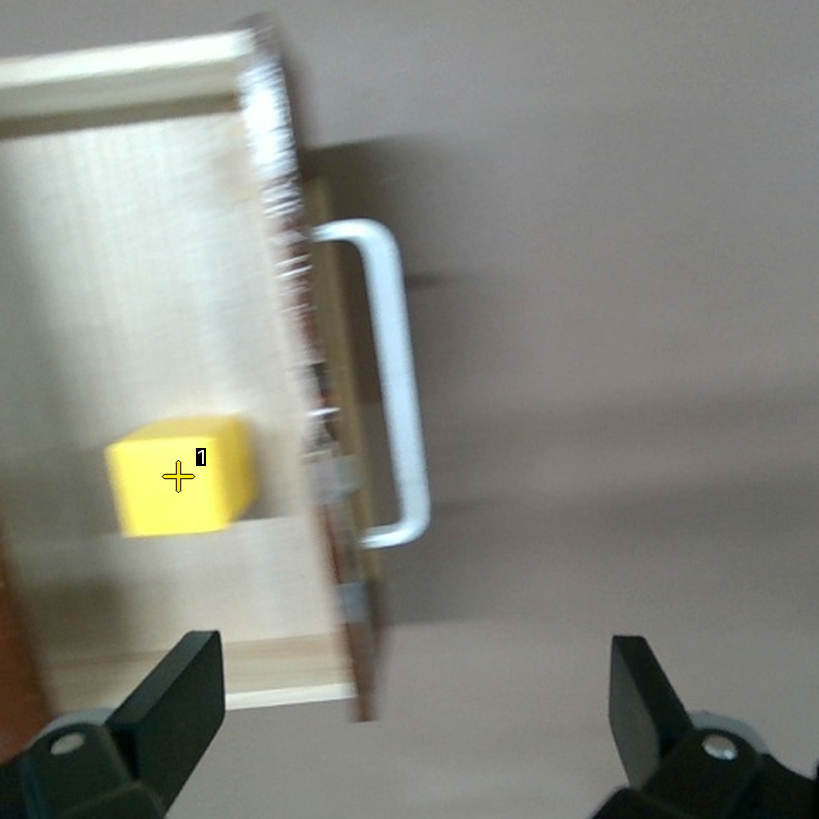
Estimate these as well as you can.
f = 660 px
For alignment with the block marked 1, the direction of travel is left.
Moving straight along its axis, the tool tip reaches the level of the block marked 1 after 156 mm.
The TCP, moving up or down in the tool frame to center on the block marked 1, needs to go 11 mm up.
